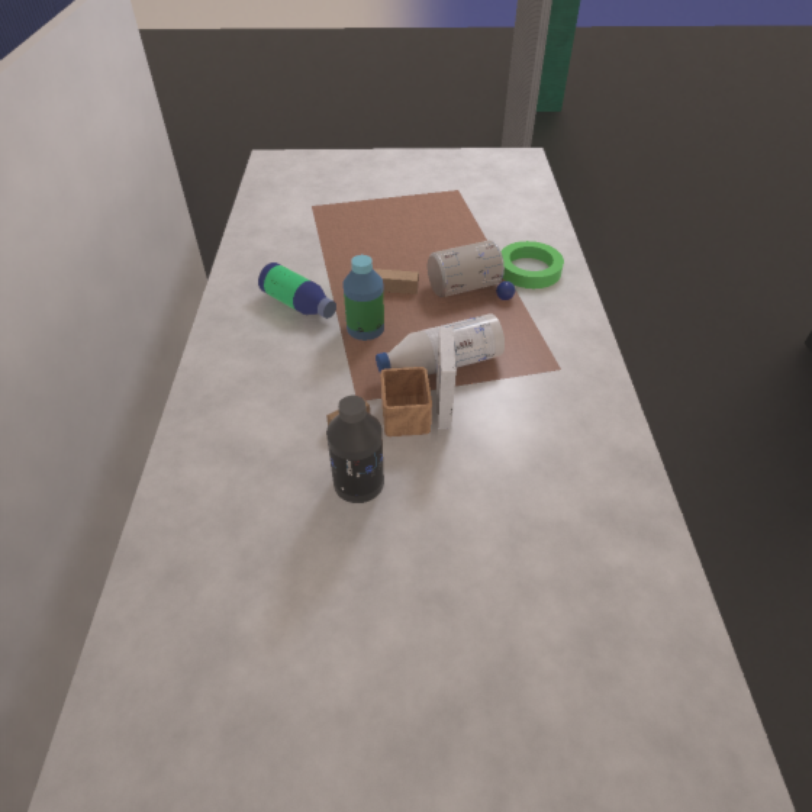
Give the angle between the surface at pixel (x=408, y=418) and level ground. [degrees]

Approx. 90°

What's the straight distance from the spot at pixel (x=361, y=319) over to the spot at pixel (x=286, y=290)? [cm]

Approx. 14.2 cm

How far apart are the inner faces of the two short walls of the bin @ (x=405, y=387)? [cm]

Approx. 6.7 cm

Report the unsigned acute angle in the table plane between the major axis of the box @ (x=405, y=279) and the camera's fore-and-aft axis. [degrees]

Approx. 83°

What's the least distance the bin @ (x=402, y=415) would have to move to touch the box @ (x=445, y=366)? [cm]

Approx. 1.0 cm

